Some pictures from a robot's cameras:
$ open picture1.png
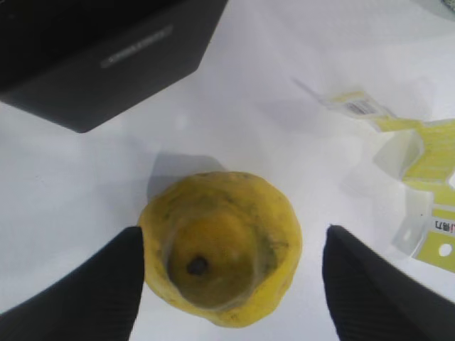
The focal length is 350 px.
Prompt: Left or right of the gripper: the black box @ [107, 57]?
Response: left

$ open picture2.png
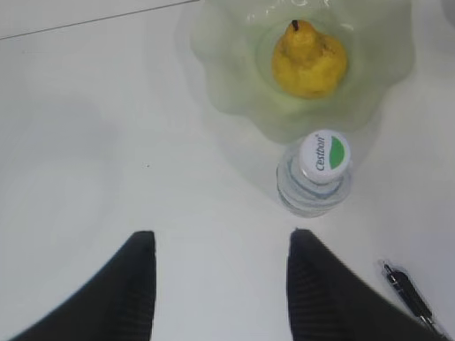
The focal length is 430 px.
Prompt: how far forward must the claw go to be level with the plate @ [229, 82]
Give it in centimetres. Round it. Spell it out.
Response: thirty-five centimetres

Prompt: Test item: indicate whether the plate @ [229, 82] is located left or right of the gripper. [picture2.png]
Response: right

